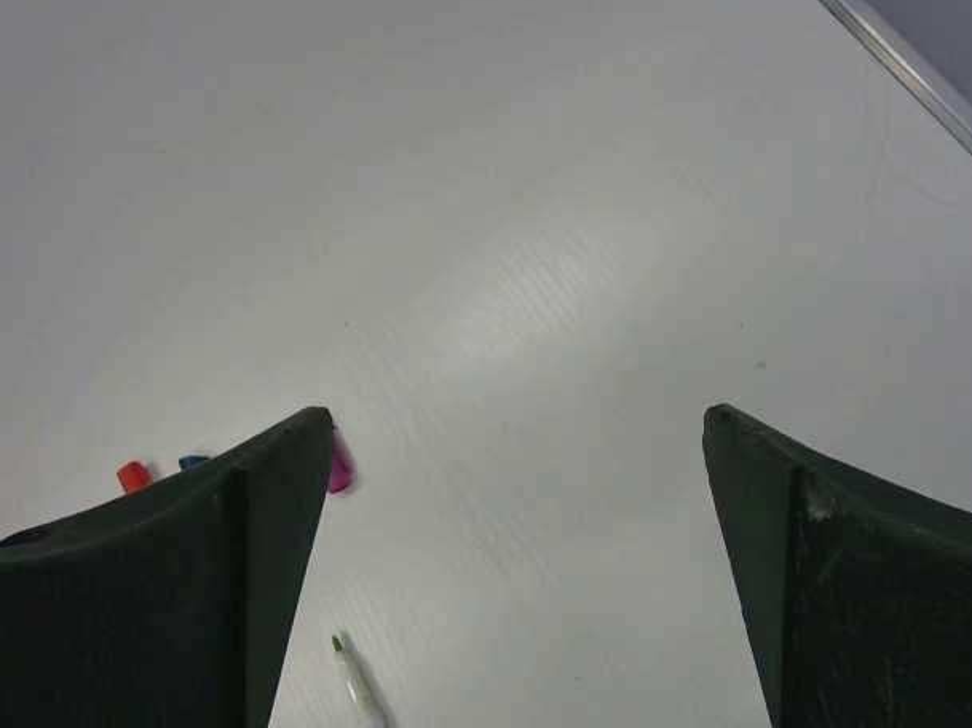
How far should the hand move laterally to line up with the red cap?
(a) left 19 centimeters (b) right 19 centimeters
a
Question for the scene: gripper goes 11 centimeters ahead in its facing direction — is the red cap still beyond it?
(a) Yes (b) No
b
